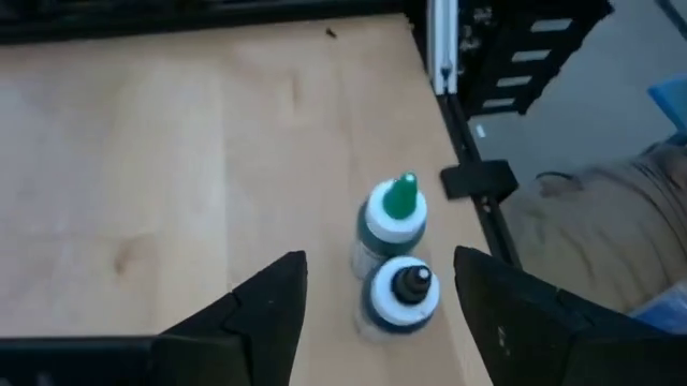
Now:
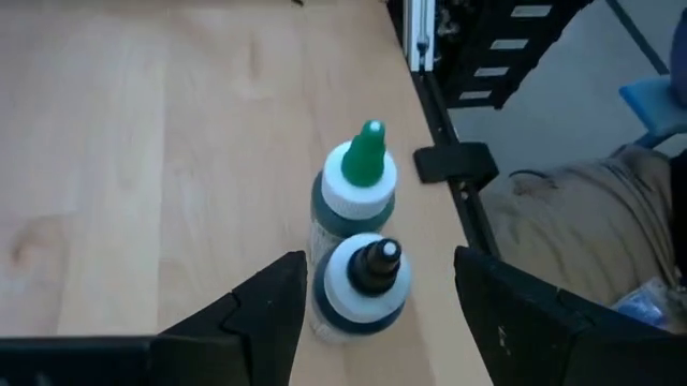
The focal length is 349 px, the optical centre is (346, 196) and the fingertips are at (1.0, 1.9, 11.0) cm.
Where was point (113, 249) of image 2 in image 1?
[190, 261]
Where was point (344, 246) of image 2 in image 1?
[388, 266]
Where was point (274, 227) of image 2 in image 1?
[319, 242]
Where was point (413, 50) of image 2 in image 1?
[437, 75]
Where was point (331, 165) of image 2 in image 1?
[374, 201]
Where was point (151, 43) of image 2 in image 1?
[208, 81]
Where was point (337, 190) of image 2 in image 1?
[379, 221]
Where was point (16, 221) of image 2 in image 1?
[116, 240]
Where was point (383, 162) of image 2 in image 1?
[416, 200]
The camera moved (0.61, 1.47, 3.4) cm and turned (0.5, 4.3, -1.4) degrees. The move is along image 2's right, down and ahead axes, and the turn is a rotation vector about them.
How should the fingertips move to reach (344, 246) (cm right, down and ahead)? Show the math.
In image 1: (388, 266)
Lens distortion: small
Without the rotation = (388, 266) rotated by (-0.5, -4.3, 1.4) degrees = (360, 269)
Shift in y = 269 - 246 = 23 px
Pixels from centre = 269 - 196 = 73 px
Depth = (focal length * move down - pixels from centre * move ahead) / shift = (349 * 1.47 - 73 * 3.4) / 23 = (513.03 - 248.2) / 23 = 264.83 / 23 = 11.5 cm
Right of the camera = (x - centre x) * depth / focal length = (344 - 346) * 11.5 / 349 = -0.1 cm
Down from the camera = (y - centre y) * depth / focal length = (246 - 196) * 11.5 / 349 = 1.6 cm
From the fingertips = (right, down, depth) - fingertips = (-0.1, 1.6, 11.5) - (1.0, 1.9, 11.0) = (-1.1, -0.3, 0.5) cm
If I closed now, would that point be between the fingertips? maybe
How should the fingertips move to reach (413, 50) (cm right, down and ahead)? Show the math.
In image 1: (437, 75)
Lens distortion: small
Without the rotation = (437, 75) rotated by (-0.5, -4.3, 1.4) degrees = (412, 82)
Shift in y = 82 - 50 = 32 px
Pixels from centre = 82 - 196 = -114 px
Depth = (focal length * move down - pixels from centre * move ahead) / shift = (349 * 1.47 - (-114) * 3.4) / 32 = (513.03 - (-387.6)) / 32 = 900.63 / 32 = 28.1 cm
Right of the camera = (x - centre x) * depth / focal length = (413 - 346) * 28.1 / 349 = 5.4 cm
Down from the camera = (y - centre y) * depth / focal length = (50 - 196) * 28.1 / 349 = -11.8 cm
From the fingertips = (right, down, depth) - fingertips = (5.4, -11.8, 28.1) - (1.0, 1.9, 11.0) = (4.4, -13.7, 17.1) cm
If I closed now, would that point be between the fingertips? no
